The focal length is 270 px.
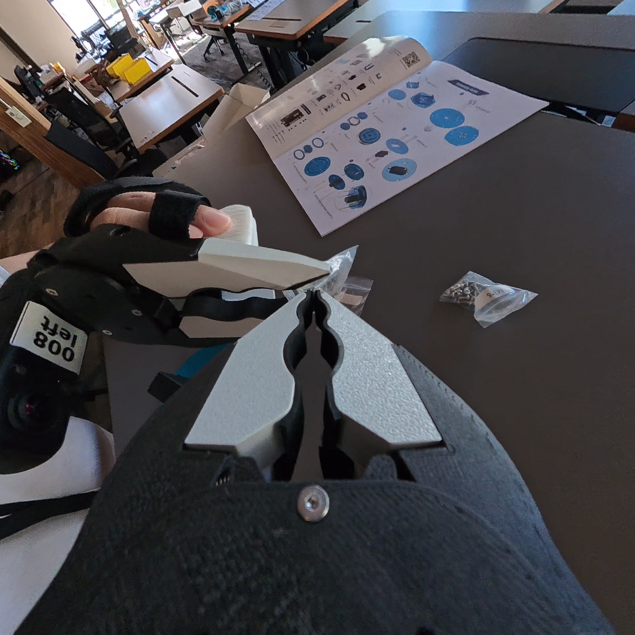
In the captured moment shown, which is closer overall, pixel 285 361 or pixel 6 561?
pixel 285 361

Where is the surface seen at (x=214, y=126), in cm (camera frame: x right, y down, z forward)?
(-53.0, -98.6, 137.6)

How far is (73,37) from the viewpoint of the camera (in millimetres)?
4851

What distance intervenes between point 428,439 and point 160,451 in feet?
0.210

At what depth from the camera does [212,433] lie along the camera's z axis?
6.7 centimetres

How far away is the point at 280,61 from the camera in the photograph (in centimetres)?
293.6

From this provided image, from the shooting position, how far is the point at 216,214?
0.152 metres

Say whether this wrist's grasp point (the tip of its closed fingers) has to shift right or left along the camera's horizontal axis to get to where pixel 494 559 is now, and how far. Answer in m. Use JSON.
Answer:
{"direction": "right", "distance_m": 0.030}

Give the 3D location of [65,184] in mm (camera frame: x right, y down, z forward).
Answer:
(-4212, -2229, 4450)

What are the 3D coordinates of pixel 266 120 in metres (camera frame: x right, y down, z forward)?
(-0.090, -0.350, 0.473)

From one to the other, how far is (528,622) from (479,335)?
0.199m

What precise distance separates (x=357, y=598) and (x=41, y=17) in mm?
8684

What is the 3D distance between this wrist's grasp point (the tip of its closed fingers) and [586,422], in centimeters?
18.6

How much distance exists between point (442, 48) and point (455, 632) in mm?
624

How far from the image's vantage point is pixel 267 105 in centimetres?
52.2

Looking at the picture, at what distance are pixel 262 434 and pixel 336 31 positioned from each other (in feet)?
8.019

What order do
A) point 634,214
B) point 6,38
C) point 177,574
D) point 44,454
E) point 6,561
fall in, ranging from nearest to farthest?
1. point 177,574
2. point 44,454
3. point 6,561
4. point 634,214
5. point 6,38

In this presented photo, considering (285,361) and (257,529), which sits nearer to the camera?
(257,529)

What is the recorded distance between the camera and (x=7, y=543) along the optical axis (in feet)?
0.646

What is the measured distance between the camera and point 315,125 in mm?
423

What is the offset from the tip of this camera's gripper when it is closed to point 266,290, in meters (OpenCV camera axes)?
(-0.032, -0.004, 0.022)

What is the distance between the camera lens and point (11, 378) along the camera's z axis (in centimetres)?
12.2

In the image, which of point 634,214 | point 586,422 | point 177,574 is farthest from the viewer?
point 634,214

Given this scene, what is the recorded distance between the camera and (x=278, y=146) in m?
0.431

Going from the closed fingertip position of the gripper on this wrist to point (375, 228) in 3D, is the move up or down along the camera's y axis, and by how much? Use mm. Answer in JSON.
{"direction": "up", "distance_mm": 85}

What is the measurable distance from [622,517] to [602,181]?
0.849 ft

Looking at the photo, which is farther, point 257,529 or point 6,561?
point 6,561
